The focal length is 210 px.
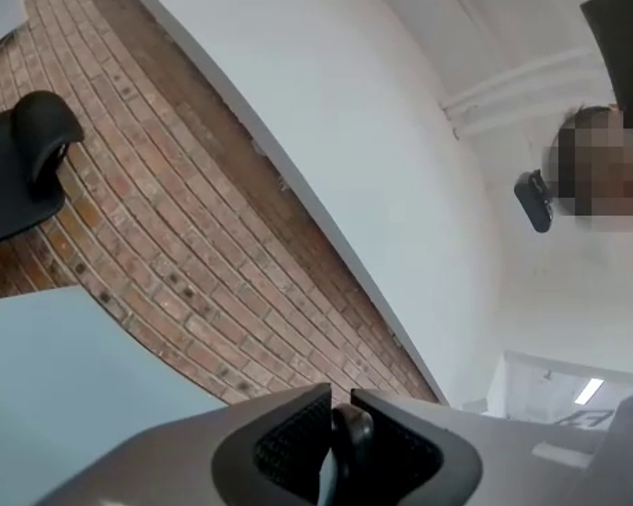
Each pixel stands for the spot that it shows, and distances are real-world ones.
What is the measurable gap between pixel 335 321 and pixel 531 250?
2.10 m

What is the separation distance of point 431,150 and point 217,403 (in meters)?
1.50

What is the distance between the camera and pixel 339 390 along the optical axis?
80.3 cm

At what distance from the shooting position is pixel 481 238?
1343mm

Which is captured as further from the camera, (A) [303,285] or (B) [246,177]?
(A) [303,285]

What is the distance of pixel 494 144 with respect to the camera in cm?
125.5

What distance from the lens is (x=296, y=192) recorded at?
70.8 centimetres

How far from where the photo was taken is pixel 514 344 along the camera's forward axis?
1.30m

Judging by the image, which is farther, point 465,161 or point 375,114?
point 465,161

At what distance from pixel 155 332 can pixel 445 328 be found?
4.322 feet

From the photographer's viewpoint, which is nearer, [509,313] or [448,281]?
[448,281]

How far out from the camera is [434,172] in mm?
1020

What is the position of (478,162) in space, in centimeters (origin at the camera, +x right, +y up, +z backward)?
(133.2, 81.9, -143.4)

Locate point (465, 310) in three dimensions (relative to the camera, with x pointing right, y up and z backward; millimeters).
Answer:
(973, -353, -1135)

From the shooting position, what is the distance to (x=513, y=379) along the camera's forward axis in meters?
2.15

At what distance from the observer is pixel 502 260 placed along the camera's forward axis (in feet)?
5.54

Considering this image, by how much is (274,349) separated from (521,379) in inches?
160.06

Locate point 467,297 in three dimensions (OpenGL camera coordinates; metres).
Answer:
(1.008, -0.274, -1.163)

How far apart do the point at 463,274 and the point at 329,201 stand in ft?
3.43

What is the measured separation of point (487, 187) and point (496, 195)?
11.7 centimetres

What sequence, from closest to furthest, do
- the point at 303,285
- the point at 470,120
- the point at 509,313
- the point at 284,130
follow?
the point at 284,130 → the point at 303,285 → the point at 470,120 → the point at 509,313

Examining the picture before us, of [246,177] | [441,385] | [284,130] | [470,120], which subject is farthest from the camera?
[470,120]

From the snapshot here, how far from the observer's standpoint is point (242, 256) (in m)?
0.66
